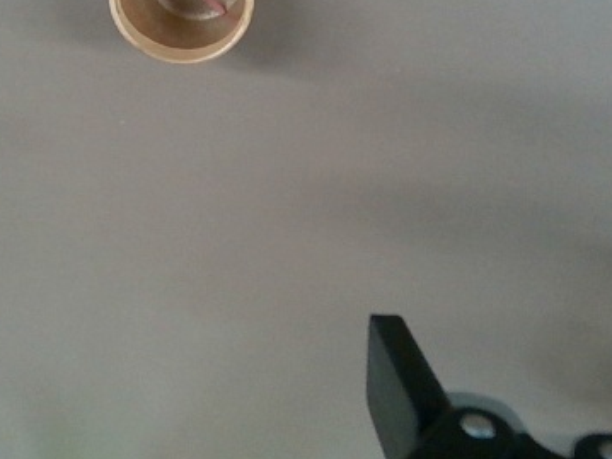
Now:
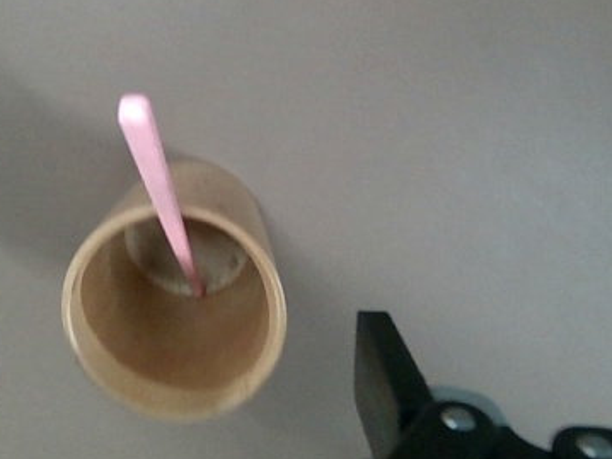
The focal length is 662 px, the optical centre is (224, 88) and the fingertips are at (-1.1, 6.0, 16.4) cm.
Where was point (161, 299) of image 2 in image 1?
[196, 24]
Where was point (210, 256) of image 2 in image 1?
out of view
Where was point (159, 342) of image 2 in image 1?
[197, 38]
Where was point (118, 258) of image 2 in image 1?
[154, 7]
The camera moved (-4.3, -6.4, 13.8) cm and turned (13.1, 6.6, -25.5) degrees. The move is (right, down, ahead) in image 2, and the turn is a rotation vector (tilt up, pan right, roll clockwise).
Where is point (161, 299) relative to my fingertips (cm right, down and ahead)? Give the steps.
Match in image 1: (196, 24)
Lens distortion: small
With the camera's turn undone = (196, 24) rotated by (-13.1, -6.6, 25.5) degrees = (118, 148)
Parallax in y = 148 − 299 = -151 px
Pixels from centre = 148 − 88 = 60 px
Depth = (focal length × move down − pixels from centre × move ahead) ÷ parallax = (662 × (-6.4) − 60 × 13.8) ÷ (-151) = (-4236.8 − 828) ÷ (-151) = -5064.8 ÷ (-151) = 33.5 cm
Right of the camera = (x − centre x) × depth ÷ focal length = (161 − 224) × 33.5 ÷ 662 = -3.2 cm
Down from the camera = (y − centre y) × depth ÷ focal length = (299 − 88) × 33.5 ÷ 662 = 10.7 cm
From the fingertips = (right, down, depth) − fingertips = (-3.2, 10.7, 33.5) − (-1.1, 6.0, 16.4) = (-2.1, 4.7, 17.1) cm
Is that point where the fingertips would close? no
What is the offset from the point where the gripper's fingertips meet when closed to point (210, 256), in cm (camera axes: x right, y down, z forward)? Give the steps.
Match in image 1: out of view, so can't triangulate
Depth by eye ≈ 35.4 cm
Right of the camera = (x − centre x) × depth ÷ focal length = (210 − 224) × 35.4 ÷ 662 = -0.7 cm
Down from the camera = (y − centre y) × depth ÷ focal length = (256 − 88) × 35.4 ÷ 662 = 9.0 cm
From the fingertips = (right, down, depth) − fingertips = (-0.7, 9.0, 35.4) − (-1.1, 6.0, 16.4) = (0.4, 3.0, 19.0) cm
Is that point where the fingertips would close? no
